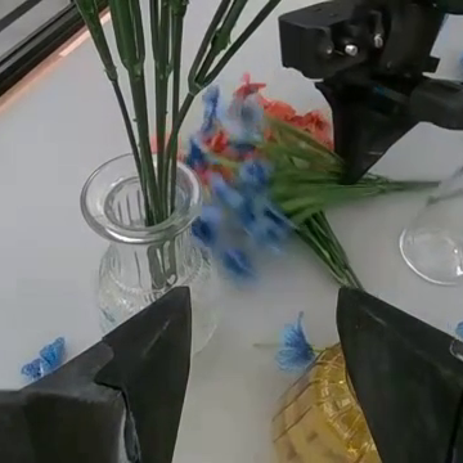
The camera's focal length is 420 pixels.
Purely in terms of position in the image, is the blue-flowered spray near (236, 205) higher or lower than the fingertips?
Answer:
higher
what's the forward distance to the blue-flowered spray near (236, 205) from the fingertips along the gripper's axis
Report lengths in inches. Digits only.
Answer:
8.9
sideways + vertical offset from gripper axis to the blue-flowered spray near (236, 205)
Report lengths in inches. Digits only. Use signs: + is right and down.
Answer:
(-0.1, 1.4)
